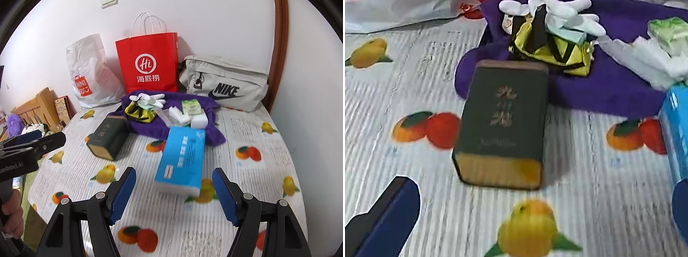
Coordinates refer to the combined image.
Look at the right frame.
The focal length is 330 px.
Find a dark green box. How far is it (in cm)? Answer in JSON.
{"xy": [503, 130], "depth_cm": 28.8}
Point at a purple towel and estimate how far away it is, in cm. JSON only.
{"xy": [604, 87], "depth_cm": 36.8}
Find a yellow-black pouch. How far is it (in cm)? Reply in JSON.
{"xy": [552, 48], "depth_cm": 42.9}
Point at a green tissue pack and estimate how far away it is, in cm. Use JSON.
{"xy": [677, 36], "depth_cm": 41.0}
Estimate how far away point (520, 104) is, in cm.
30.9
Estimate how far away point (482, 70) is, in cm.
34.1
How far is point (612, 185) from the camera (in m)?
0.32
